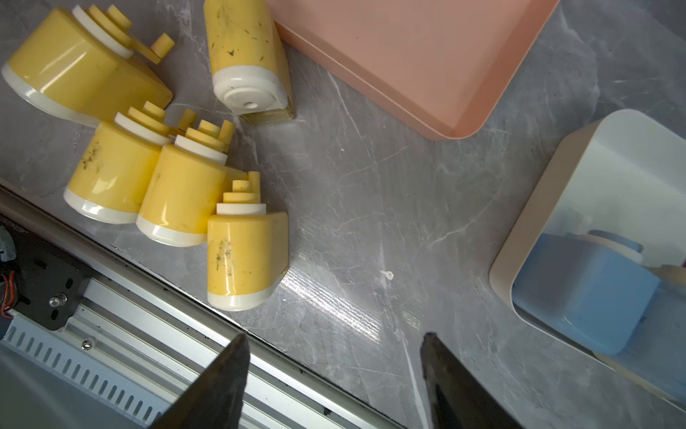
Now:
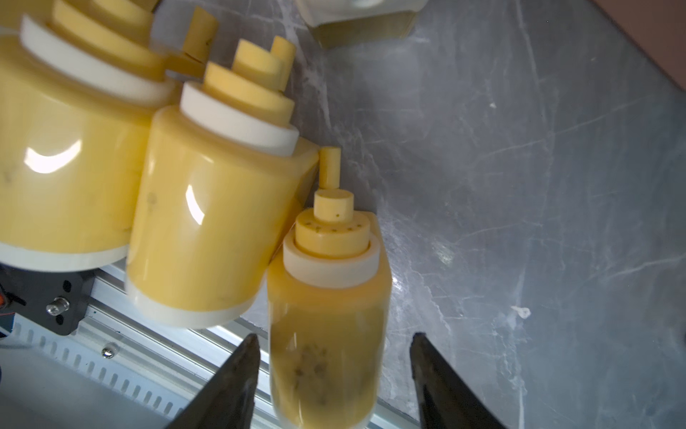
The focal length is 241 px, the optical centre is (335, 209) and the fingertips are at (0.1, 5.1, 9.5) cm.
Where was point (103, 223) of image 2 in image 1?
[130, 196]
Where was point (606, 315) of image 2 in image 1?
[438, 271]
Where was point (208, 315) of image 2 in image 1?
[177, 234]
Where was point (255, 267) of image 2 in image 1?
[204, 217]
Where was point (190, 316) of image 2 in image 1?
[168, 233]
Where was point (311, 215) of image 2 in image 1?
[231, 189]
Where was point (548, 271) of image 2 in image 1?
[395, 243]
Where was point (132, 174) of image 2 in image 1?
[147, 173]
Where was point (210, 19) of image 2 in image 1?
[193, 113]
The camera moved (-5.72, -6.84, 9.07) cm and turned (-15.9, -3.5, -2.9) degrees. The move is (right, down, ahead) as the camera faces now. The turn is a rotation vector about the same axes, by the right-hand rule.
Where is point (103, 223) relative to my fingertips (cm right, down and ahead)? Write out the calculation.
Match in image 1: (130, 196)
Lens distortion: small
With the camera's turn undone = (130, 196) rotated by (15.9, 3.5, 2.9) degrees = (146, 118)
Shift in y = 118 - 223 = -105 px
Pixels from centre = 118 - 209 = -91 px
Depth = (focal length · move down - pixels from centre · move ahead) / shift = (241 · (-6.84) - (-91) · 9.07) / (-105) = (-1648.44 - (-825.37)) / (-105) = -823.07 / (-105) = 7.8 cm
Right of the camera = (x - centre x) · depth / focal length = (103 - 335) · 7.8 / 241 = -7.5 cm
Down from the camera = (y - centre y) · depth / focal length = (223 - 209) · 7.8 / 241 = 0.5 cm
From the fingertips = (right, down, depth) - fingertips = (-7.5, 0.5, 7.8) - (0.1, 5.1, 9.5) = (-7.6, -4.6, -1.7) cm
Between the fingers? no
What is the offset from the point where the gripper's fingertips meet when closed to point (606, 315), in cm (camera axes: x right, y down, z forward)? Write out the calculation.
Match in image 1: (438, 271)
Lens distortion: small
With the camera's turn undone = (438, 271) rotated by (15.9, 3.5, 2.9) degrees = (450, 209)
Shift in x = 450 - 606 = -156 px
Pixels from centre = 450 - 335 = 115 px
Depth = (focal length · move right - pixels from centre · move ahead) / shift = (241 · (-5.72) - 115 · 9.07) / (-156) = (-1378.52 - 1043.05) / (-156) = -2421.57 / (-156) = 15.5 cm
Right of the camera ≈ 17.5 cm
Down from the camera ≈ 6.4 cm
From the fingertips = (right, down, depth) - fingertips = (17.5, 6.4, 15.5) - (0.1, 5.1, 9.5) = (17.4, 1.3, 6.0) cm
Between the fingers? no
